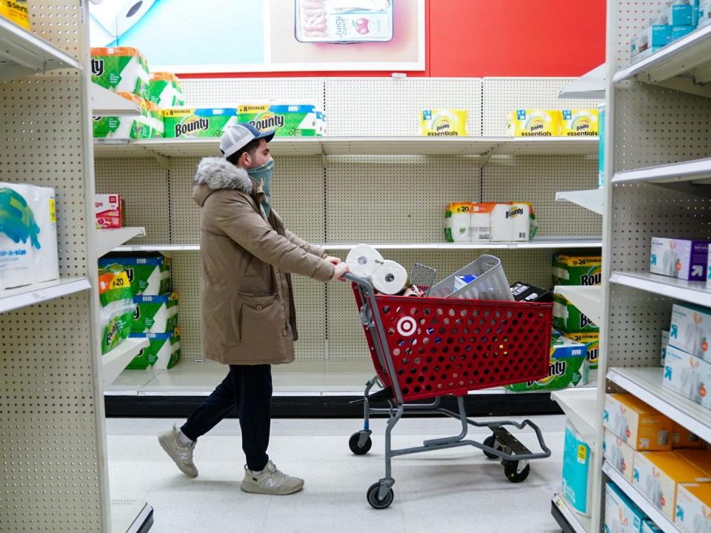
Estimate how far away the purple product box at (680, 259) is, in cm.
169.9
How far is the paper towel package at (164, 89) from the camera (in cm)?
385.0
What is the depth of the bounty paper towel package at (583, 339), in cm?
386.3
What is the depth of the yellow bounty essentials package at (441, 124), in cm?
371.9
